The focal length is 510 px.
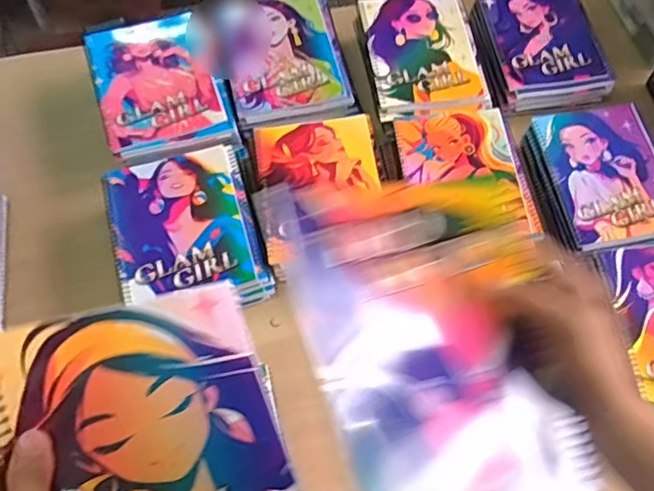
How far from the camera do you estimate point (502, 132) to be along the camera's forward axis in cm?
69.5

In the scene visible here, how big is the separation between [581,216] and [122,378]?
0.548m

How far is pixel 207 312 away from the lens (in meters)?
0.365

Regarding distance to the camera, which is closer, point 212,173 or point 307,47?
point 212,173

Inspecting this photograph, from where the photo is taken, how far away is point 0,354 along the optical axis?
12.42 inches

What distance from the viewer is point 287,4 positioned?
2.747 feet

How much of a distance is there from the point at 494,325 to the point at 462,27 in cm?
64.5

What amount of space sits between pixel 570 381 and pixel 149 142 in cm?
62.8

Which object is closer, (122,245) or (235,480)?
(235,480)

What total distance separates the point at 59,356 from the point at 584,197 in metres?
0.595

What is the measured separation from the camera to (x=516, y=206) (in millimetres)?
630

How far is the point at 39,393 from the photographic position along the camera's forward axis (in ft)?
1.039

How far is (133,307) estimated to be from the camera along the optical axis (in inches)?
13.92

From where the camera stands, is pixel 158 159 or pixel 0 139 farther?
pixel 0 139

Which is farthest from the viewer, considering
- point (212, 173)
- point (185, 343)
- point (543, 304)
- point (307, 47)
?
point (307, 47)

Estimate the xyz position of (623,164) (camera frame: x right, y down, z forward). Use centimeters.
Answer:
(40.3, -11.0, 65.1)

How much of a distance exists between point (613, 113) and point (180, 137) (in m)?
0.596

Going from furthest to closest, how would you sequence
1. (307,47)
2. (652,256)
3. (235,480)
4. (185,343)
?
1. (307,47)
2. (652,256)
3. (185,343)
4. (235,480)

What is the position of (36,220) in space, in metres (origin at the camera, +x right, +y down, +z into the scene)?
(-0.386, -0.027, 0.775)

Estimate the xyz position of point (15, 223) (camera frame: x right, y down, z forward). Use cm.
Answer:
(-40.9, -2.2, 76.8)

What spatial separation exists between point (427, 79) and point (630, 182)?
1.036ft

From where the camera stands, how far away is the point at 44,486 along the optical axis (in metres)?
0.282

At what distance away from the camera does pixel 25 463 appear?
0.946ft
